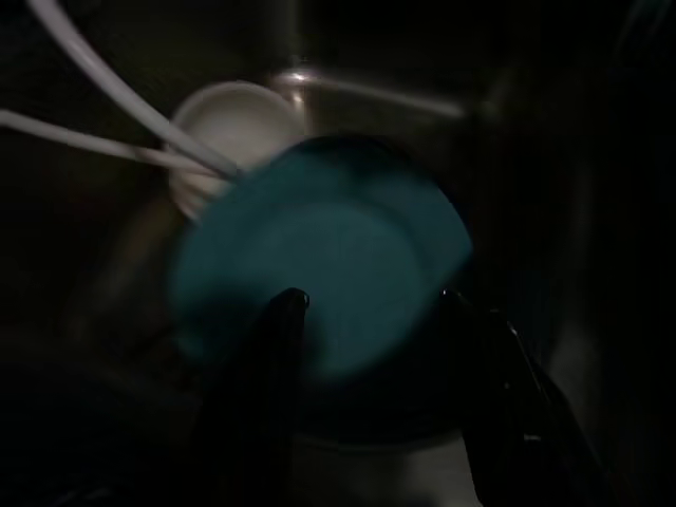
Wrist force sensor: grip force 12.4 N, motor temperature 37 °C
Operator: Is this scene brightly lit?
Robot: No, the scene is very dark.
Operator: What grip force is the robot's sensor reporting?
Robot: The sensor is reporting a grip force of 12.4 N.
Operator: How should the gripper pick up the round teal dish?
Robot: It should grip the dish gently by its rim and lift it slowly so it doesn't knock the things next to it.
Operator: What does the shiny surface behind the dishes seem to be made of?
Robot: It seems to be made of metal, perhaps stainless steel.
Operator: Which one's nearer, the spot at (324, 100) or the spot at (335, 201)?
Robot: The spot at (335, 201).
